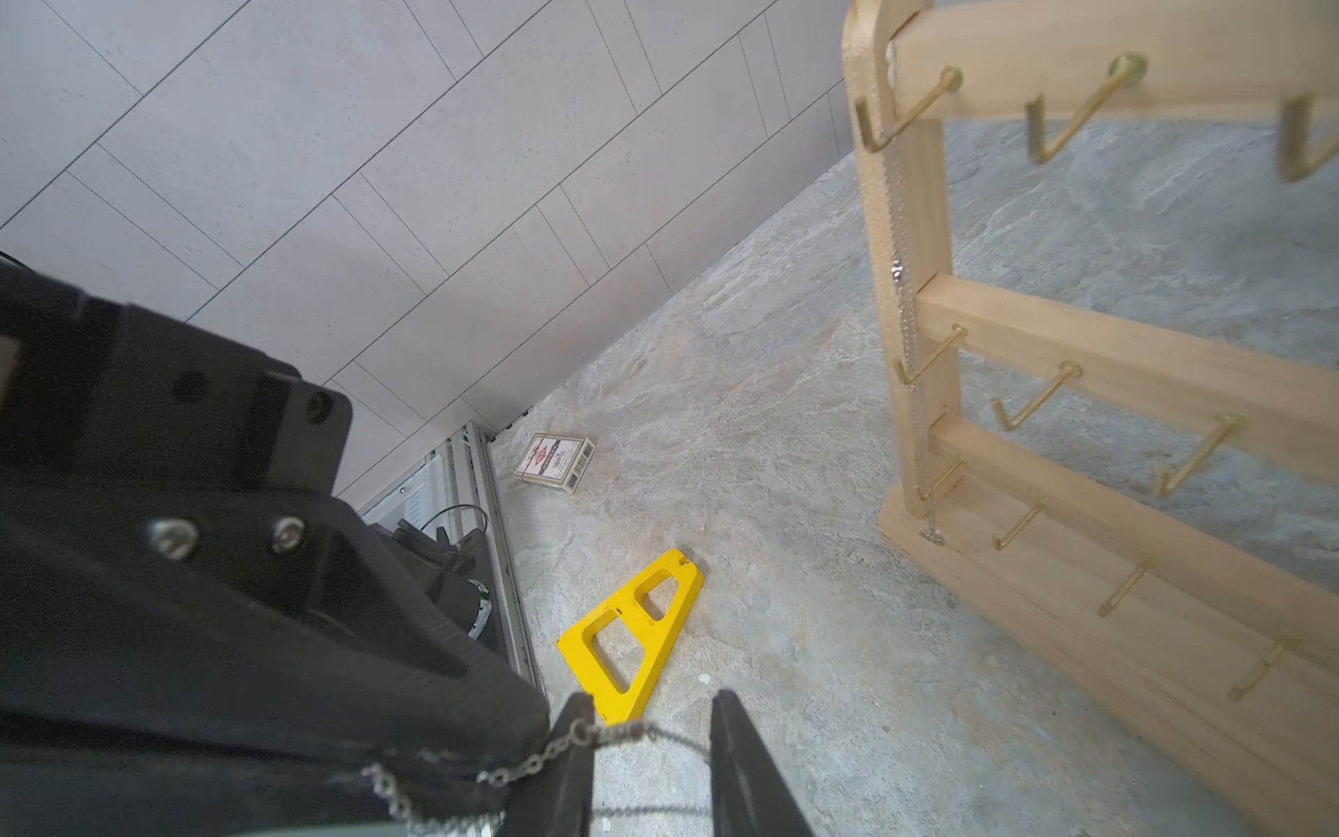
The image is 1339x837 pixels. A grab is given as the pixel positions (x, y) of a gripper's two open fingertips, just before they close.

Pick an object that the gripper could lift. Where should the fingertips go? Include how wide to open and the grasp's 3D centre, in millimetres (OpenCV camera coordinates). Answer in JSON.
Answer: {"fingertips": [[520, 492], [556, 430]], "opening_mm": 86, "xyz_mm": [-138, 21, 586]}

